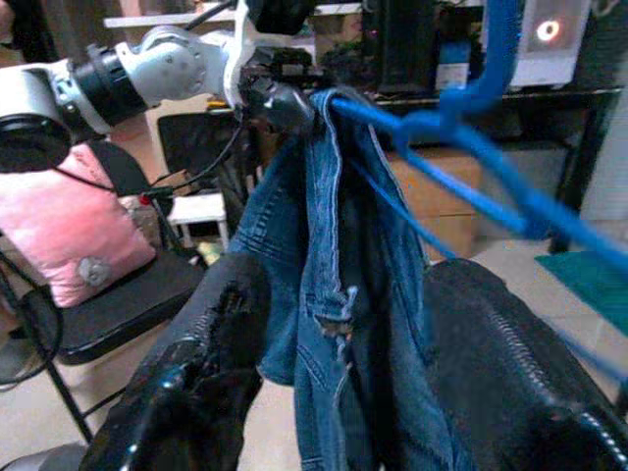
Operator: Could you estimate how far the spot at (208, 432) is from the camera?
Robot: 6.1 cm
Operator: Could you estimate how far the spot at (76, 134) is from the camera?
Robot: 33.4 cm
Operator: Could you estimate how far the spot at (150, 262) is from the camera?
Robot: 105.3 cm
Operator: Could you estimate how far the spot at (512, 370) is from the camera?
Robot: 6.4 cm
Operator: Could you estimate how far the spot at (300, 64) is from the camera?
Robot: 29.9 cm
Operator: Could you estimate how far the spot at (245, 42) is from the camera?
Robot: 29.5 cm
